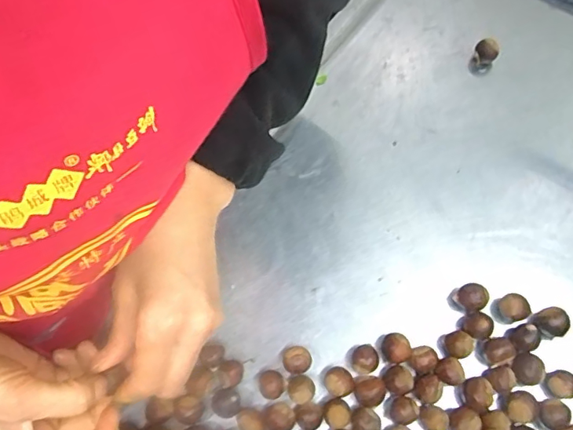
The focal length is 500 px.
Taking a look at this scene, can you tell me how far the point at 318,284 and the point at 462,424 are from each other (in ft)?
0.512

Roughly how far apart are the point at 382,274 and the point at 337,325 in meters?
0.060

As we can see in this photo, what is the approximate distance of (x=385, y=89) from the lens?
0.517 meters

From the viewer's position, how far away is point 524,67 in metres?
0.519

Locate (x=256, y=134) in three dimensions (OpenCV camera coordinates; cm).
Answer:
(-2.0, -5.4, 33.5)

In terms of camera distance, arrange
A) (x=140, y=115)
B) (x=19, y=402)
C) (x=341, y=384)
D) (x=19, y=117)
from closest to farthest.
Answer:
(x=19, y=117) → (x=140, y=115) → (x=19, y=402) → (x=341, y=384)

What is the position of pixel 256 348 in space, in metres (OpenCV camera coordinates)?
(-0.026, 0.114, 0.428)

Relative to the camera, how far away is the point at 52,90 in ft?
0.534

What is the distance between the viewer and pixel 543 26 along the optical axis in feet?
1.770

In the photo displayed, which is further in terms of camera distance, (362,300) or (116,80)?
(362,300)

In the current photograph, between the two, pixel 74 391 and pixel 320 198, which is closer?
pixel 74 391

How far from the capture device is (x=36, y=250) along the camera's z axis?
20.5 cm

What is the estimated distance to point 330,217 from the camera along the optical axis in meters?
0.465

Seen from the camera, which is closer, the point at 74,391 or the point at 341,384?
the point at 74,391

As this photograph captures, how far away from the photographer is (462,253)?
0.451 m

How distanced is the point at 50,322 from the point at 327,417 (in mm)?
232

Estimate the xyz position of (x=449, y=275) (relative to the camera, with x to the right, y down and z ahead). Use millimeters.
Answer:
(144, 53, 442)

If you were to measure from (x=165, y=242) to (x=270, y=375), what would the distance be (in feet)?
0.503

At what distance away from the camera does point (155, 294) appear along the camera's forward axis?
0.304 m

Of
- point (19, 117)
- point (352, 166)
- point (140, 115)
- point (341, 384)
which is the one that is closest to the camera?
point (19, 117)

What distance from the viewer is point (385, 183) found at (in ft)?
1.556

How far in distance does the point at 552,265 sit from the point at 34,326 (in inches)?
17.40
